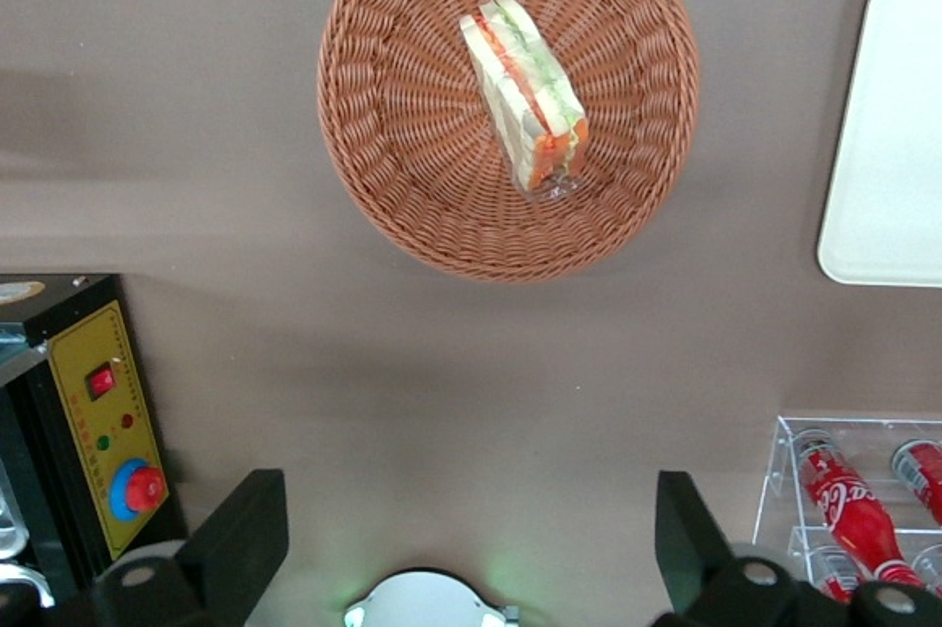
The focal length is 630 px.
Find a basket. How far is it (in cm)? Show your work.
Pixel: (406, 123)
Edge pixels: (318, 84), (697, 84)
Apparent size = 697 − 318 = 379 px
Physical size ≈ 29.0 cm
Depth = focal length × physical size / apparent size = 630 × 29.0 / 379 = 48.2 cm
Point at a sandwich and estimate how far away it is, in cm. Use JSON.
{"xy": [539, 115], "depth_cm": 42.8}
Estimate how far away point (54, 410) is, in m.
0.523
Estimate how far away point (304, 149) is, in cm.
55.7
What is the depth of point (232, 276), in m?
0.603
